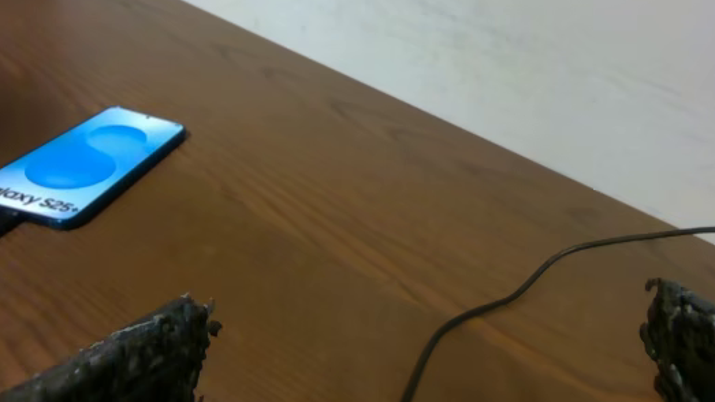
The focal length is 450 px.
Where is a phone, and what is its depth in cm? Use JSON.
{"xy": [58, 185], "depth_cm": 31.6}
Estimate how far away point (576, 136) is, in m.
0.589
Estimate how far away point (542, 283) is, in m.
0.389
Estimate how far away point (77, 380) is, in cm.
6.1
